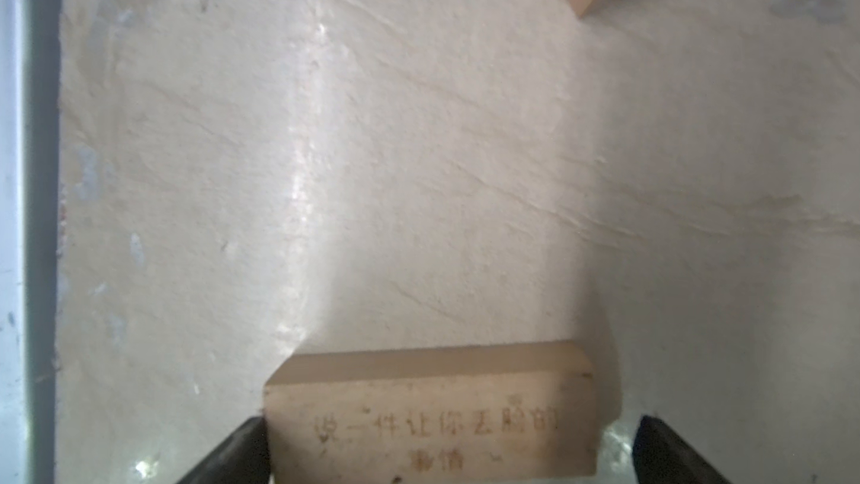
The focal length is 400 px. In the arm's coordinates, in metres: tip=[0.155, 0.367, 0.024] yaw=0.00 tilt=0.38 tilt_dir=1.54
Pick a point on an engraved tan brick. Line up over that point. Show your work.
Engraved tan brick: at (429, 422)
Spot straight below the gripper: (450, 448)
Gap right in the picture: about -0.004 m
Gap up in the picture: about 0.008 m
Picture right, in the arm's axes = (cos(yaw), sin(yaw)) = (cos(0.00), sin(0.00)) = (1.000, 0.000)
Picture up, in the arm's axes = (-sin(yaw), cos(yaw)) = (0.000, 1.000)
Move = gap right * picture right + gap up * picture up = -0.004 * (1.000, 0.000) + 0.008 * (0.000, 1.000) = (-0.004, 0.008) m
Goal = tip + move = (0.155, 0.367) + (-0.004, 0.008) = (0.151, 0.375) m
Distance to move = sqrt((-0.004)^2 + 0.008^2) = 0.009 m
Lined up before moving (within 0.02 m)? 0.009 < 0.02, so yes
